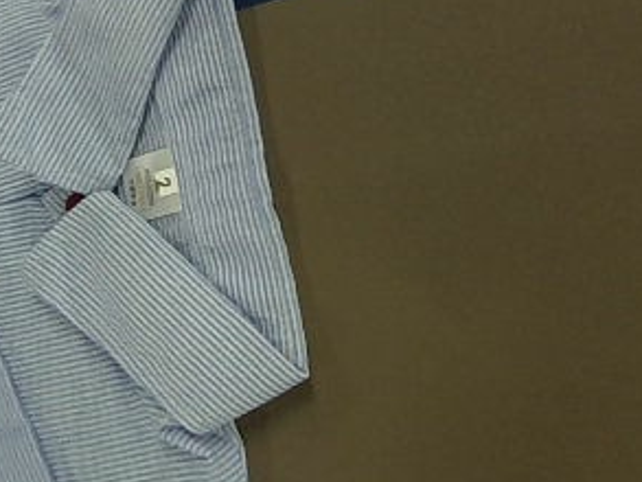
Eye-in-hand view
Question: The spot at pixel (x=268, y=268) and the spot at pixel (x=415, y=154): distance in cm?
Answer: distance from the spot at pixel (x=268, y=268) to the spot at pixel (x=415, y=154) is roughly 6.7cm

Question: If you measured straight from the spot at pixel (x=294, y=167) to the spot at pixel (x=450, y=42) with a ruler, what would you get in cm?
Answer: distance from the spot at pixel (x=294, y=167) to the spot at pixel (x=450, y=42) is roughly 7.1cm

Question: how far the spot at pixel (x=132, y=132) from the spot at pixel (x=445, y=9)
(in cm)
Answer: As the crow flies, the spot at pixel (x=132, y=132) to the spot at pixel (x=445, y=9) is 12.7cm.

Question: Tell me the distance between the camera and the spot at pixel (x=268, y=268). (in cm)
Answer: The spot at pixel (x=268, y=268) has a depth from the camera of 37.2cm.

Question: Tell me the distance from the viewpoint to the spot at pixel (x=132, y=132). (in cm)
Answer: Along the camera's viewing axis, the spot at pixel (x=132, y=132) is 38.9cm out.

